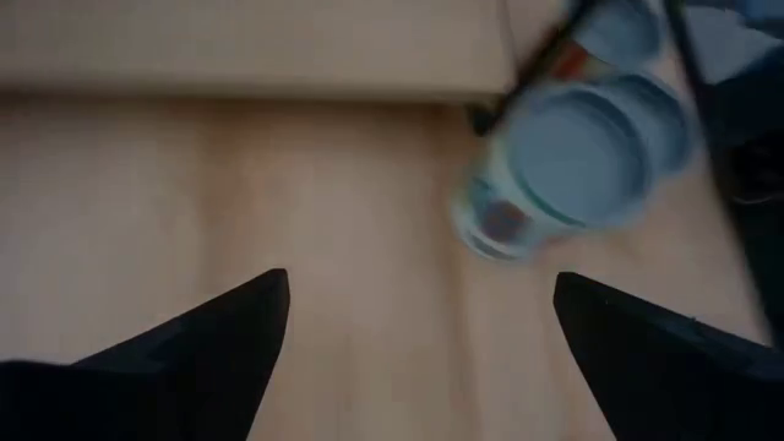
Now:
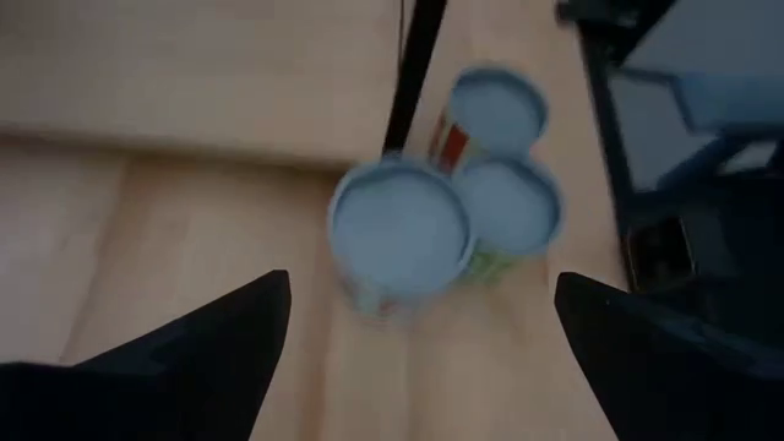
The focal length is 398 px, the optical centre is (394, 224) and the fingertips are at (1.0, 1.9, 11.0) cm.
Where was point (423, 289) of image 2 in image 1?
[598, 221]
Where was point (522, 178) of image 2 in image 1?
[642, 93]
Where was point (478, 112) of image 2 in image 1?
[596, 28]
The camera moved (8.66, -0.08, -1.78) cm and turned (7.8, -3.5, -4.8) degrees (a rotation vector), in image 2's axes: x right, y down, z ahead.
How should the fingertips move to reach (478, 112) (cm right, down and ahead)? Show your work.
Match in image 1: (596, 28)
Lens distortion: small
With the camera's turn undone = (596, 28) rotated by (-7.8, 3.5, 4.8) degrees = (629, 104)
Parallax in x = 629 − 478 = 151 px
Pixels from centre = 629 − 394 = 235 px
Depth = (focal length × move right − pixels from centre × move ahead) ÷ parallax = (398 × 8.66 − 235 × (-1.78)) ÷ 151 = (3446.68 − (-418.3)) ÷ 151 = 3864.98 ÷ 151 = 25.6 cm
Right of the camera = (x − centre x) × depth ÷ focal length = (478 − 394) × 25.6 ÷ 398 = 5.4 cm
Down from the camera = (y − centre y) × depth ÷ focal length = (112 − 224) × 25.6 ÷ 398 = -7.2 cm
Offset = (right, down, depth) − fingertips = (5.4, -7.2, 25.6) − (1.0, 1.9, 11.0) = (4.4, -9.1, 14.6) cm
Between the fingers? no
